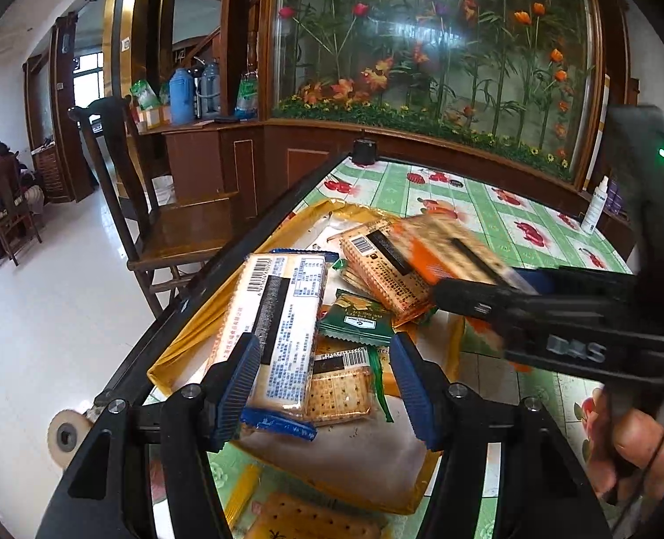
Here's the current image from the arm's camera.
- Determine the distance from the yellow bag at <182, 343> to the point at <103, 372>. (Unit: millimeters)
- 1167 millimeters.
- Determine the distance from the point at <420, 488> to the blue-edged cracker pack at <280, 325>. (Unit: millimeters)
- 126 millimeters.
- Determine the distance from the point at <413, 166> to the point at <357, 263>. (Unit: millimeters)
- 513 millimeters.
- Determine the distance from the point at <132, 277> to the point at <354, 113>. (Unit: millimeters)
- 1521 millimeters.
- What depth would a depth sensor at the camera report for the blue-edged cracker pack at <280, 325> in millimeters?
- 144 millimeters.
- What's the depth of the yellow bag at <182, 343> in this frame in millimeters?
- 162 millimeters.
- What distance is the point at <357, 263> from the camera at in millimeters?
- 228 millimeters.
